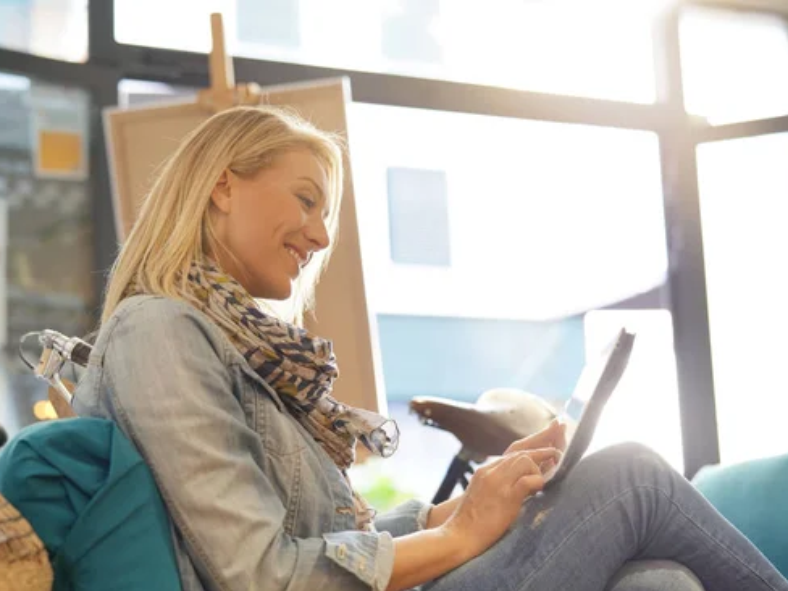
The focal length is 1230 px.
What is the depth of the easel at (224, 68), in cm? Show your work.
Edge pixels: (219, 12), (205, 108)
True span ~ 23.7 cm
Apparent span = sqrt((219 - 205)**2 + (108 - 12)**2) = 97 px
Distance = focal length * true span / apparent span = 1230 * 23.7 / 97 = 300.5 cm
